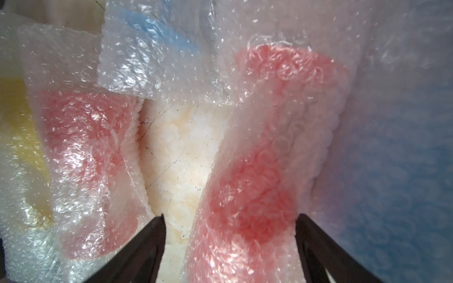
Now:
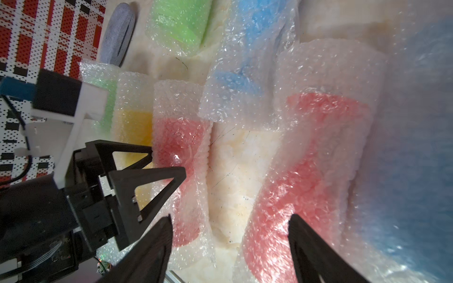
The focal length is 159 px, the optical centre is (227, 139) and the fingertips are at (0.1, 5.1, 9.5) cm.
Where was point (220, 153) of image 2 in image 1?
[163, 135]
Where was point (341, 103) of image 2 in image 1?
[308, 62]
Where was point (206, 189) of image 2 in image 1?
[142, 179]
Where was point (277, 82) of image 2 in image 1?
[218, 29]
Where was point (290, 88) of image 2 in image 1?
[235, 38]
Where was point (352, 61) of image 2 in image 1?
out of view
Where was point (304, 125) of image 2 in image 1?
[256, 99]
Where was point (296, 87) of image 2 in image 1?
[243, 35]
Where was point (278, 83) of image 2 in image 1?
[220, 31]
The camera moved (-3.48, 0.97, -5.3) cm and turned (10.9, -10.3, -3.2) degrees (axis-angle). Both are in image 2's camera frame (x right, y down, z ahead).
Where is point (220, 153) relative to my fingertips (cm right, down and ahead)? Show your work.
In image 1: (163, 135)
Lens distortion: small
With the camera's turn undone = (163, 135) rotated by (-10.9, 10.3, 3.2) degrees = (193, 162)
Parallax in x = 193 - 220 = -27 px
Pixels from centre = 193 - 227 = -34 px
Depth = (focal length * move right - pixels from centre * move ahead) / parallax = (159 * (-3.48) - (-34) * (-5.3)) / (-27) = (-553.32 - 180.2) / (-27) = -733.52 / (-27) = 27.2 cm
Right of the camera = (x - centre x) * depth / focal length = (220 - 227) * 27.2 / 159 = -1.2 cm
Down from the camera = (y - centre y) * depth / focal length = (153 - 139) * 27.2 / 159 = 2.4 cm
Offset = (right, down, depth) - fingertips = (-1.2, 2.4, 27.2) - (0.1, 5.1, 9.5) = (-1.3, -2.7, 17.7) cm
Is that point where the fingertips would close? no
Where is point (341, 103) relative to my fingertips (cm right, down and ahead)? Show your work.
In image 1: (308, 62)
Lens distortion: small
With the camera's turn undone = (308, 62) rotated by (-10.9, 10.3, 3.2) degrees = (344, 96)
Parallax in y = 96 - 103 = -7 px, too small to triangulate
Depth by eye: about 13.8 cm
Right of the camera: about 9.9 cm
Down from the camera: about -2.9 cm
Offset = (right, down, depth) - fingertips = (9.9, -2.9, 13.8) - (0.1, 5.1, 9.5) = (9.8, -8.0, 4.3) cm
Is that point where the fingertips would close? no
